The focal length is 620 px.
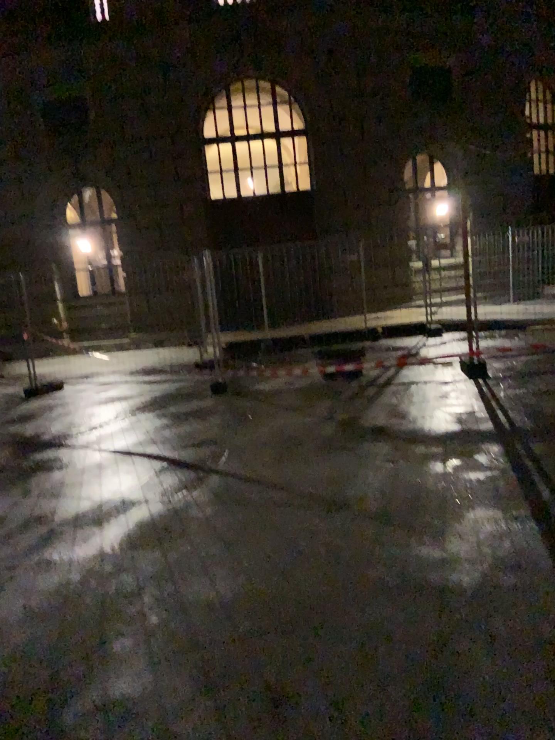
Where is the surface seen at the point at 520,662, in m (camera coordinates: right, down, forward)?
(0.88, 1.08, 2.23)

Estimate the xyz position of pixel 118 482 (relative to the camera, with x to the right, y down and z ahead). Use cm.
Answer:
(-124, 95, 483)

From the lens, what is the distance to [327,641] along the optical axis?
96.7 inches

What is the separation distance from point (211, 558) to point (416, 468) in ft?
6.31

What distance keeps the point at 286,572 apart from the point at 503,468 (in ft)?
6.87

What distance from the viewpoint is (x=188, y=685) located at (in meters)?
2.24

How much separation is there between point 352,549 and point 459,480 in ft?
4.36

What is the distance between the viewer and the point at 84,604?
298 cm

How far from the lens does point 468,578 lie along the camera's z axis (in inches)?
113

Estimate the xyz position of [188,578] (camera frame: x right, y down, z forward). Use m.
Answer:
(-0.45, 1.10, 3.13)

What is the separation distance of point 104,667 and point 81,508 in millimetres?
2048

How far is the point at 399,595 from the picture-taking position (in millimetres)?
2768

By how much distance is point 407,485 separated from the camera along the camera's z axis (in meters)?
4.27

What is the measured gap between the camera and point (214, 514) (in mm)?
3990

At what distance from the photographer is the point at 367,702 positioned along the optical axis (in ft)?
6.81

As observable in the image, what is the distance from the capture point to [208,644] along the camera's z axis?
2.51 metres
